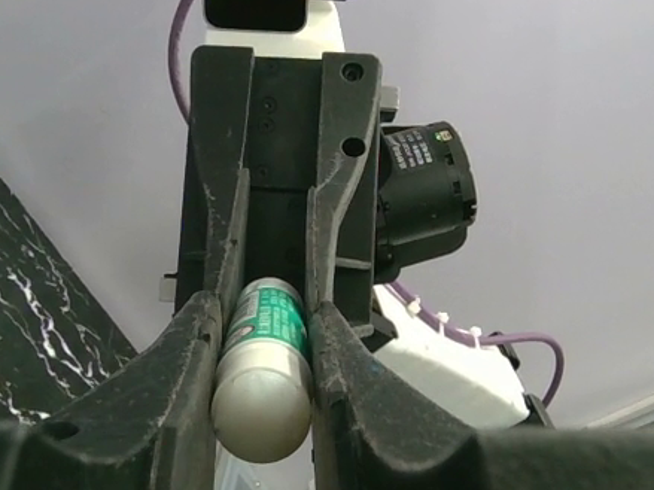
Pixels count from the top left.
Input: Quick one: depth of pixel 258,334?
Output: It's 12.6 centimeters away.
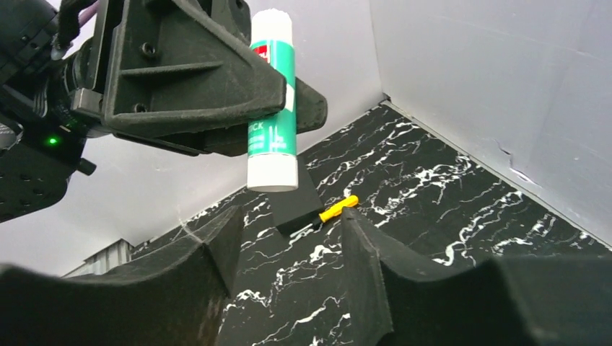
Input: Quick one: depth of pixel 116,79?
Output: It's 13.3 centimeters away.
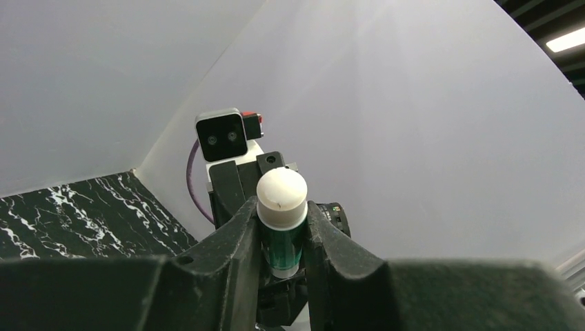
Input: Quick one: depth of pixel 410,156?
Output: It's 75.0 centimeters away.
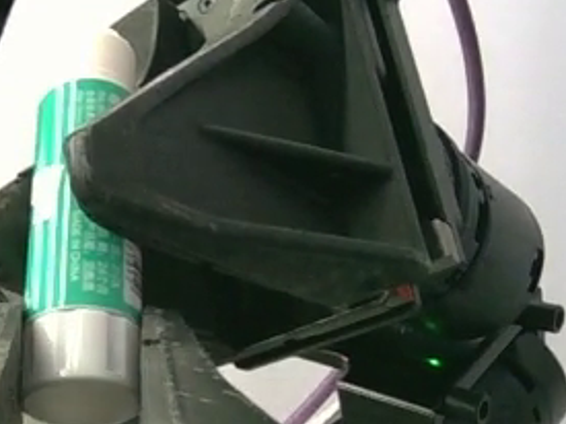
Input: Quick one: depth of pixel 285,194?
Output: It's 17.7 centimeters away.
